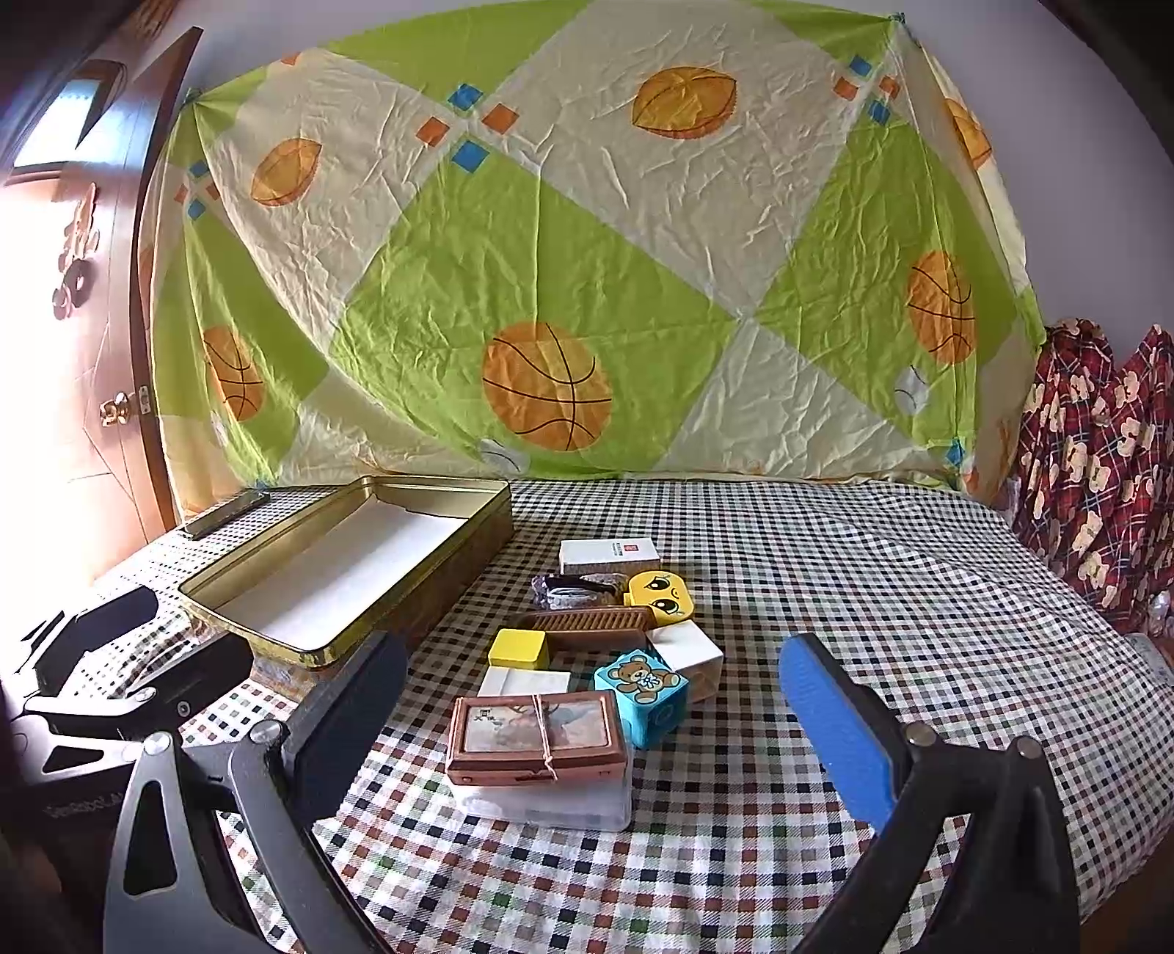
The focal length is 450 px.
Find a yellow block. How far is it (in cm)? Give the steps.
Pixel: (519, 649)
Edge pixels: (490, 647), (548, 651)
Size in pixels = √((548 − 490)² + (651 − 647)²) = 58 px
Physical size ≈ 3.4 cm
Distance from the camera = focal length × physical size ÷ size in pixels = 450 × 3.4 ÷ 58 = 26.4 cm
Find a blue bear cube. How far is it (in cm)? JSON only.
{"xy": [646, 694], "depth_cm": 20.2}
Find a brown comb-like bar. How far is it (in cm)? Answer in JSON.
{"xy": [587, 624], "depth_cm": 26.3}
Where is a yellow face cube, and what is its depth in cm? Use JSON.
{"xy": [660, 595], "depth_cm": 28.6}
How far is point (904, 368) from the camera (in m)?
0.47
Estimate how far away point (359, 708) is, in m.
0.08
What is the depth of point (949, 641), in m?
0.24
